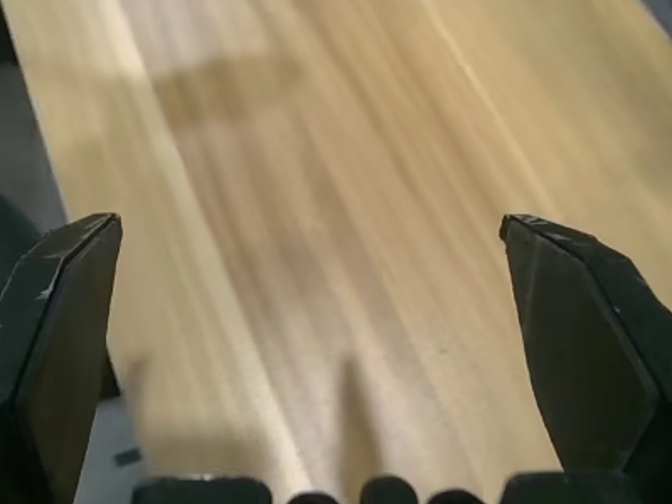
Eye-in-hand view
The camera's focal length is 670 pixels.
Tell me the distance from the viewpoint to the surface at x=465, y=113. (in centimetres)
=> About 30 cm
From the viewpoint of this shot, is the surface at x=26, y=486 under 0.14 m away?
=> Yes
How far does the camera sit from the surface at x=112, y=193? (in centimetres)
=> About 27 cm
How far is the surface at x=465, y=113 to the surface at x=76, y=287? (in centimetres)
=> About 24 cm
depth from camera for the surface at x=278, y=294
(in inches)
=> About 11 in
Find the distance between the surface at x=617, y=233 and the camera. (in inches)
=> About 11 in
